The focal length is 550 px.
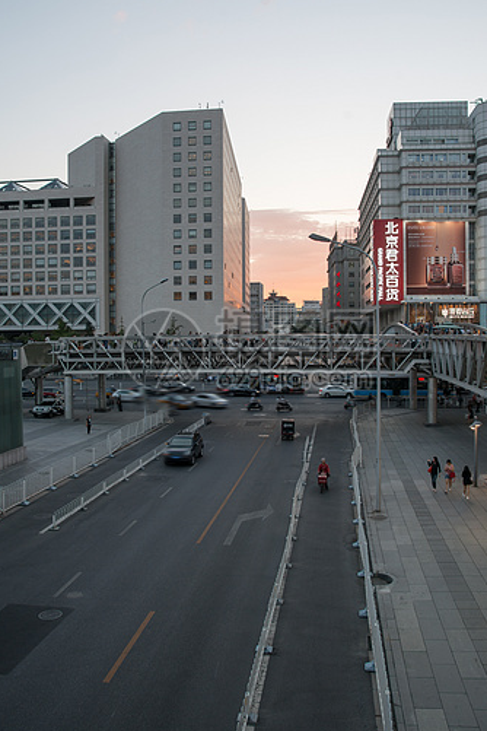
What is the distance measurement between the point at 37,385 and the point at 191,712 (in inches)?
1943

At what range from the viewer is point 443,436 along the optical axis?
3839cm

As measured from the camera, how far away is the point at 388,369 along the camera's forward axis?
166 feet

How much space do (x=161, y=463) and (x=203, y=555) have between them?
46.1 feet

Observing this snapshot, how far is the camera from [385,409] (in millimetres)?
54000

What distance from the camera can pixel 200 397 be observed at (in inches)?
2243

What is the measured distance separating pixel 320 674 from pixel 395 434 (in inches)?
1201

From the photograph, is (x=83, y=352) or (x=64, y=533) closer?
(x=64, y=533)

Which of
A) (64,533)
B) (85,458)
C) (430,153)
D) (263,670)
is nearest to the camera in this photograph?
(263,670)

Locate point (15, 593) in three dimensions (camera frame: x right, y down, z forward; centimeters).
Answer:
(-622, 619, 1519)

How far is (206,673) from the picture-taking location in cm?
1130

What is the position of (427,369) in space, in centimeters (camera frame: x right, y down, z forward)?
(1482, 34, 4400)

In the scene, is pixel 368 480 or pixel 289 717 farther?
pixel 368 480

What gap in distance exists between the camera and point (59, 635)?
42.2ft

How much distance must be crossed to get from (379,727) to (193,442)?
22.9 metres

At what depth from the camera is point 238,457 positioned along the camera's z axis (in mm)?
33014

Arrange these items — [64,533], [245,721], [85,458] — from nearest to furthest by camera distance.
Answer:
1. [245,721]
2. [64,533]
3. [85,458]

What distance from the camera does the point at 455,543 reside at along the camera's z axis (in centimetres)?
1832

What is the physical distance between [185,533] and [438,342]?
82.7 feet

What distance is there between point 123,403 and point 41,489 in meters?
39.1

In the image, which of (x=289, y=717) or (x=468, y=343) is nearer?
(x=289, y=717)

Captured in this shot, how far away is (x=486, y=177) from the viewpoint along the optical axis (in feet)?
235

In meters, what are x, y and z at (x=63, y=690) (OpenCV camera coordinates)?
(-3.47, 6.26, 10.78)
